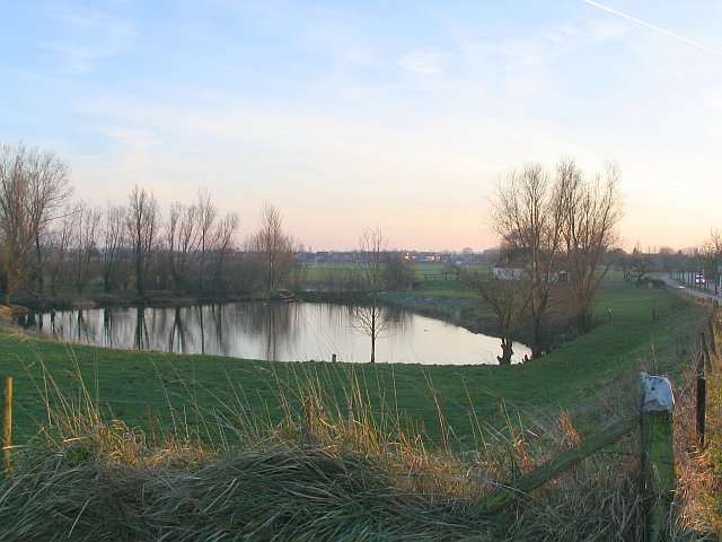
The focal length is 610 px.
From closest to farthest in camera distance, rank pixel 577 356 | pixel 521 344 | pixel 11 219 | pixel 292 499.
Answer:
pixel 292 499 < pixel 577 356 < pixel 521 344 < pixel 11 219

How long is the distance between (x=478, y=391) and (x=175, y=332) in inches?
975

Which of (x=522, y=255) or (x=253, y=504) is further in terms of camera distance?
(x=522, y=255)

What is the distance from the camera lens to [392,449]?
423 centimetres

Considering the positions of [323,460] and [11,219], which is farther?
[11,219]

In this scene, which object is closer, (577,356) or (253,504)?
(253,504)

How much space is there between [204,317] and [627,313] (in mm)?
28773

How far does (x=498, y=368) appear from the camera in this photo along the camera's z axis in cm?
2156

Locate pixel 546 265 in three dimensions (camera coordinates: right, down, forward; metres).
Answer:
(8.95, -0.24, 29.50)

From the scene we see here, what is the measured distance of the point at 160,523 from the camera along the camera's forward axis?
3.51 m

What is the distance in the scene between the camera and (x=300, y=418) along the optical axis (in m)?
4.07

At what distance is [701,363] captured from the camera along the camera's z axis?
8203 mm

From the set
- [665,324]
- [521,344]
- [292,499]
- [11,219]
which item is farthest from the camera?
[11,219]

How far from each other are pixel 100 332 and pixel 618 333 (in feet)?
90.4

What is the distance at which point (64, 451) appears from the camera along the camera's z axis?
395 cm

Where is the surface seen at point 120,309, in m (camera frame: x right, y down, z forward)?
(-19.84, 3.21, 50.38)

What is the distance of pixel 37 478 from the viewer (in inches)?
148

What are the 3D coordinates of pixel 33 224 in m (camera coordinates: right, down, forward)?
(-24.05, -3.44, 44.88)

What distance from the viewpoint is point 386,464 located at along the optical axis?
380 centimetres

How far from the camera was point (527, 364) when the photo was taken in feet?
76.4

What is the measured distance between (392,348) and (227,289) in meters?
38.4

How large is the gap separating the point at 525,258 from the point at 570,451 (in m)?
27.2

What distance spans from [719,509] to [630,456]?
1.06 meters
